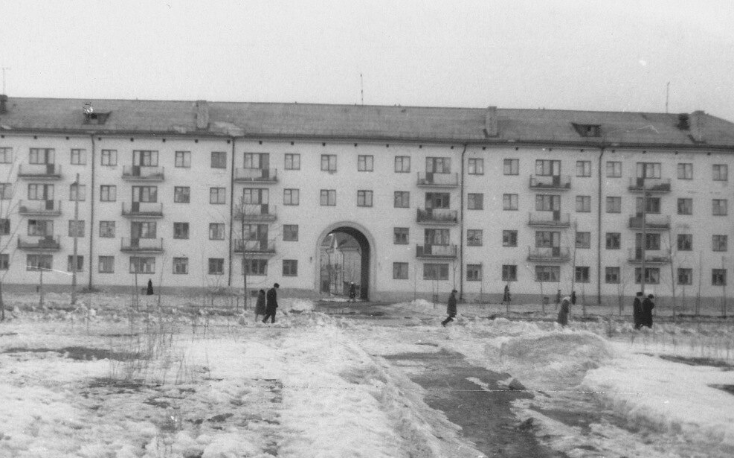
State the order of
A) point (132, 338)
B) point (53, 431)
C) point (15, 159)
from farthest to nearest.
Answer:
point (15, 159) → point (132, 338) → point (53, 431)

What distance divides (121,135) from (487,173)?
26.1 m

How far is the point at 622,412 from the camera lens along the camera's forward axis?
927cm

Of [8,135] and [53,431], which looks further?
[8,135]

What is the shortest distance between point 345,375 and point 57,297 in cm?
3104

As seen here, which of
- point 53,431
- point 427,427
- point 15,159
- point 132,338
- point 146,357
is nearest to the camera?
point 53,431

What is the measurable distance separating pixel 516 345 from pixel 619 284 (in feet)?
117

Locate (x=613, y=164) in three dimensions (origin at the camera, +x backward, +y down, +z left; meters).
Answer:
(-50.08, -4.60, -17.60)

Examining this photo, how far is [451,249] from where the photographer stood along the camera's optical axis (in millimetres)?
49319

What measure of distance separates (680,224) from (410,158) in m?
19.6

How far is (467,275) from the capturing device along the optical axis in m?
49.3

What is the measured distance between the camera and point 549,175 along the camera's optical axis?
5006 centimetres

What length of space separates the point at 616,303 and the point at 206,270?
28.6 m

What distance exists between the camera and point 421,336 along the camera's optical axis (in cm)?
2110

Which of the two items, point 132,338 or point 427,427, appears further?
point 132,338

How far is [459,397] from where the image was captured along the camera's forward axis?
10.7 metres

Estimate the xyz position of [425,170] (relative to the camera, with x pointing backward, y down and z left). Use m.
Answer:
(-49.90, -4.17, -4.17)

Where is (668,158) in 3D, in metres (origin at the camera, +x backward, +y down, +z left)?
(-49.45, -4.89, -21.19)

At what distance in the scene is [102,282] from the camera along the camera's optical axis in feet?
154

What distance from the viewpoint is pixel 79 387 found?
9111 millimetres

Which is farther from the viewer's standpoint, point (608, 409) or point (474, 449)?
point (608, 409)

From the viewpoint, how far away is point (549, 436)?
8113 millimetres

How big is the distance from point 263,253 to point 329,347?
33.6 metres
